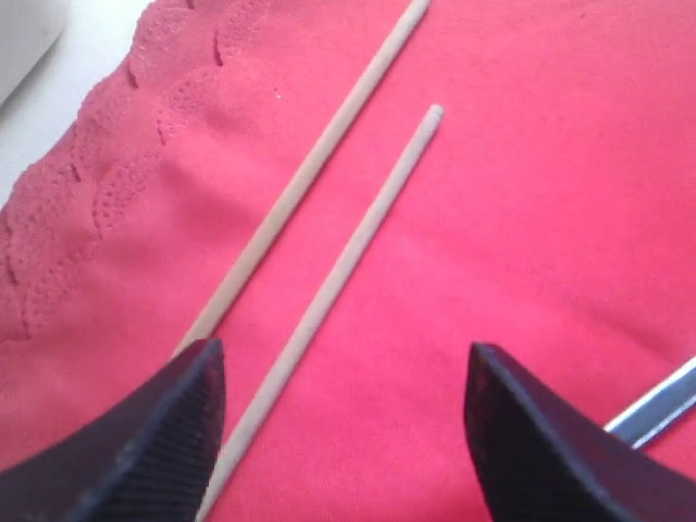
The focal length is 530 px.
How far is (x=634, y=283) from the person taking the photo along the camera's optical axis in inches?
7.01

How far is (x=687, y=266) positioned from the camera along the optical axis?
180 millimetres

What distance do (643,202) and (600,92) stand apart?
1.78 inches

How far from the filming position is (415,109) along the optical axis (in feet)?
0.658

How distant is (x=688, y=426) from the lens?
16.3cm

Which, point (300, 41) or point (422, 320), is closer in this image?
point (422, 320)

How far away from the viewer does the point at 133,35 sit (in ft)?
0.704

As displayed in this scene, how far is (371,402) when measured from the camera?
165mm

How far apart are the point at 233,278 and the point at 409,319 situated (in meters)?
0.059

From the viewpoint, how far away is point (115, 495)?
65mm

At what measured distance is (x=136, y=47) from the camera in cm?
19.3

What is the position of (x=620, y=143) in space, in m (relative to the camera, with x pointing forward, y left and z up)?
(0.196, -0.099, 0.034)

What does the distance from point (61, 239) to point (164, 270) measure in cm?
3.4

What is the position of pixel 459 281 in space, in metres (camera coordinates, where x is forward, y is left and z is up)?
(0.178, -0.038, -0.015)

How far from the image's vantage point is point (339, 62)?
20.5 cm

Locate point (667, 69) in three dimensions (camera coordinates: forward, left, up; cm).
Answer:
(20.6, -12.3, 6.4)

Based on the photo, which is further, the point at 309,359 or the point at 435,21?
the point at 435,21

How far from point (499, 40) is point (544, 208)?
0.071 metres

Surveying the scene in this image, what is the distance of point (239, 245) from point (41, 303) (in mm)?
64

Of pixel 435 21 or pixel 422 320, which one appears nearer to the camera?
pixel 422 320
